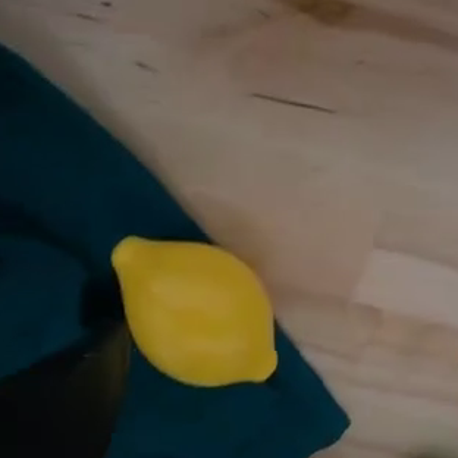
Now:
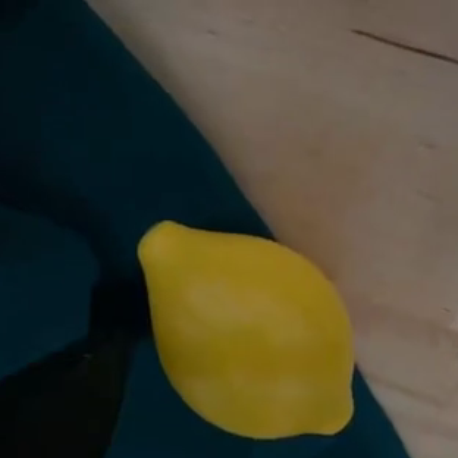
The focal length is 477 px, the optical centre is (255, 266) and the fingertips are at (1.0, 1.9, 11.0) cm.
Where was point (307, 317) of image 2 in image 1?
[231, 295]
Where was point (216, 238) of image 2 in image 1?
[167, 245]
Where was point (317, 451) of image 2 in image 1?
[264, 402]
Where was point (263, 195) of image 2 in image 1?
[198, 211]
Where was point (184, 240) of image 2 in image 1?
[144, 248]
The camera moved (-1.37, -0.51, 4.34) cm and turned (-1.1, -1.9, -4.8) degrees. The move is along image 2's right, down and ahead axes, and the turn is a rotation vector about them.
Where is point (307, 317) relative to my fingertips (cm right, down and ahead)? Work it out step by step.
Match in image 1: (231, 295)
Lens distortion: small
Without the rotation = (231, 295) rotated by (1.1, 1.9, 4.8) degrees = (245, 284)
Shift in x = 245 - 307 = -62 px
Pixels from centre = 245 - 255 = -10 px
Depth = (focal length × move right - pixels from centre × move ahead) / shift = (477 × (-1.37) - (-10) × 4.34) / (-62) = (-653.49 - (-43.4)) / (-62) = -610.09 / (-62) = 9.8 cm
Right of the camera = (x - centre x) × depth / focal length = (307 - 255) × 9.8 / 477 = 1.1 cm
Down from the camera = (y - centre y) × depth / focal length = (317 - 266) × 9.8 / 477 = 1.0 cm
From the fingertips = (right, down, depth) - fingertips = (1.1, 1.0, 9.8) - (1.0, 1.9, 11.0) = (0.1, -0.9, -1.2) cm
Between the fingers? maybe
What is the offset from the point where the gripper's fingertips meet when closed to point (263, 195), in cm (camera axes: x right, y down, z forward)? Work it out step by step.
Match in image 1: (198, 211)
Lens distortion: small
Without the rotation = (198, 211) rotated by (1.1, 1.9, 4.8) degrees = (219, 198)
Shift in x = 219 - 263 = -44 px
Pixels from centre = 219 - 255 = -36 px
Depth = (focal length × move right - pixels from centre × move ahead) / shift = (477 × (-1.37) - (-36) × 4.34) / (-44) = (-653.49 - (-156.24)) / (-44) = -497.25 / (-44) = 11.3 cm
Right of the camera = (x - centre x) × depth / focal length = (263 - 255) × 11.3 / 477 = 0.2 cm
Down from the camera = (y - centre y) × depth / focal length = (195 - 266) × 11.3 / 477 = -1.7 cm
From the fingertips = (right, down, depth) - fingertips = (0.2, -1.7, 11.3) - (1.0, 1.9, 11.0) = (-0.8, -3.6, 0.3) cm
Between the fingers? no
